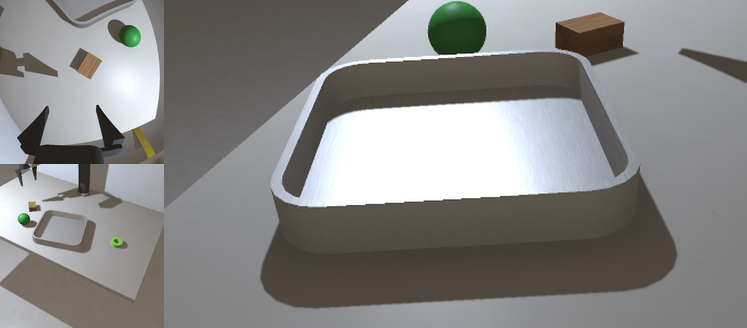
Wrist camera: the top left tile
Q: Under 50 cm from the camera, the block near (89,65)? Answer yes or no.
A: yes
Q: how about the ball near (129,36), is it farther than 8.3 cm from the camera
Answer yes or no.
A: yes
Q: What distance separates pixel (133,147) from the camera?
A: about 168.9 cm
